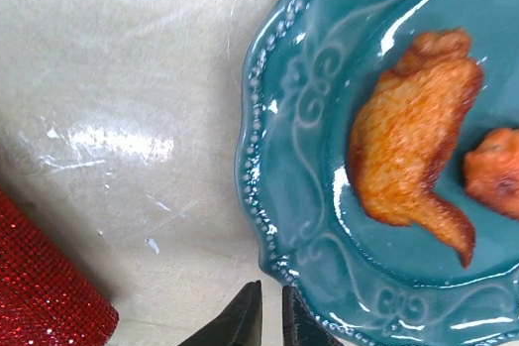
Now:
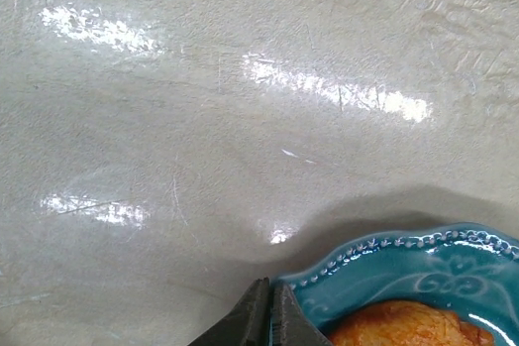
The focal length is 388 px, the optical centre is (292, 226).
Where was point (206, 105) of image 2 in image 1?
out of view
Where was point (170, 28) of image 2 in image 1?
out of view
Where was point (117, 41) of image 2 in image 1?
out of view
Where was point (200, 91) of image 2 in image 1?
out of view
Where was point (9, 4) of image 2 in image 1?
out of view
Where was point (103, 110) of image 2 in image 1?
out of view
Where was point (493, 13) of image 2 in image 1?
out of view
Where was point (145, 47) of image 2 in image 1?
out of view
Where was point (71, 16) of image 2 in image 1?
out of view
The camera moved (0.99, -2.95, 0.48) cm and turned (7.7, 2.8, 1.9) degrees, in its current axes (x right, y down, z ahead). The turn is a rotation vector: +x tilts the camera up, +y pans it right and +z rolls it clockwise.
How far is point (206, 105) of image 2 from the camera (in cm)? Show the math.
In image 1: out of view, so can't triangulate
Estimated depth ≈ 14.4 cm
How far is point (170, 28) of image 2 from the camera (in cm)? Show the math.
In image 1: out of view, so can't triangulate
Estimated depth ≈ 13.4 cm
